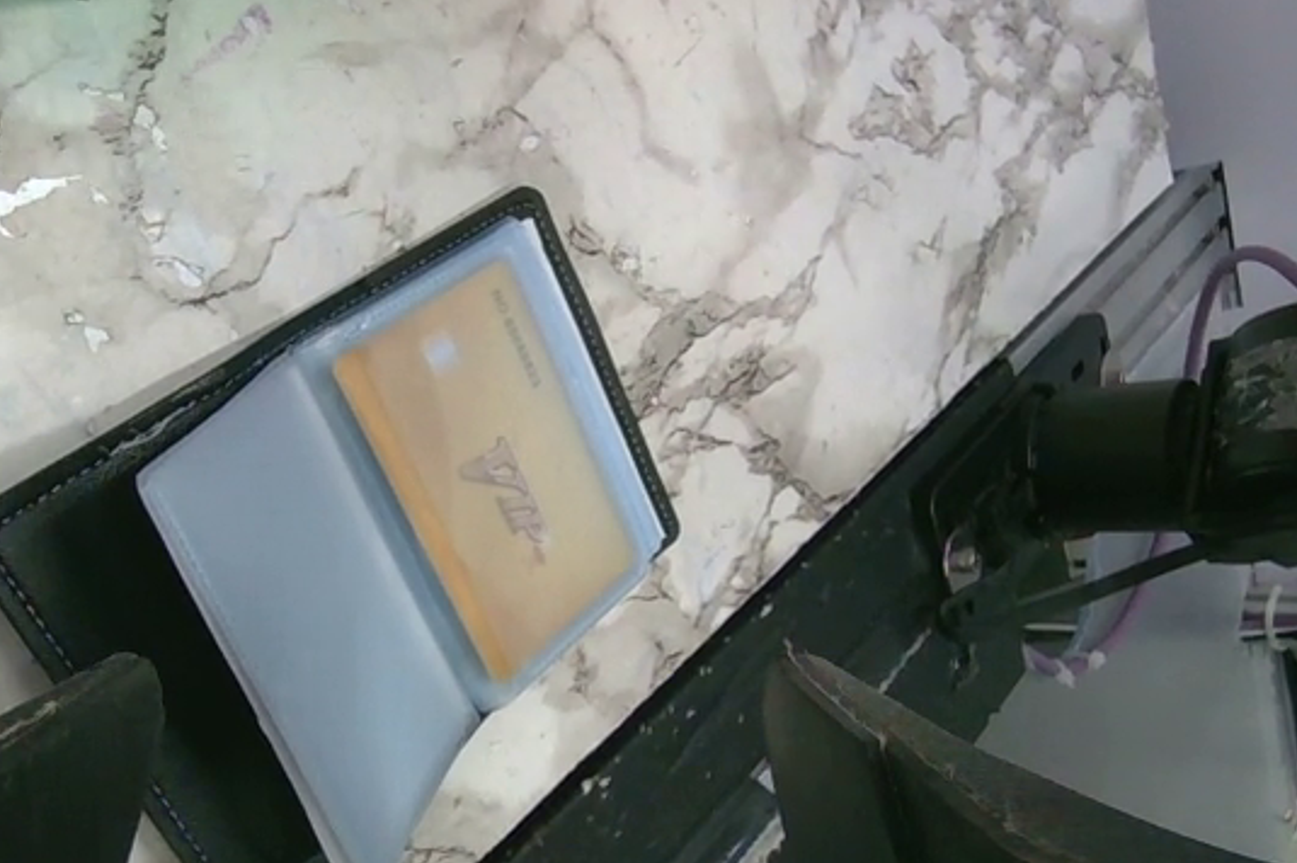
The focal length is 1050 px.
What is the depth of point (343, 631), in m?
0.214
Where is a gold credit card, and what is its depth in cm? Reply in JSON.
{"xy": [452, 389], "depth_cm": 23.6}
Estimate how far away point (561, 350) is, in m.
0.260
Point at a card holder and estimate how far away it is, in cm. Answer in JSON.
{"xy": [59, 544], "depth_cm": 18.5}
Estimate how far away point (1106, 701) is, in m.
0.532
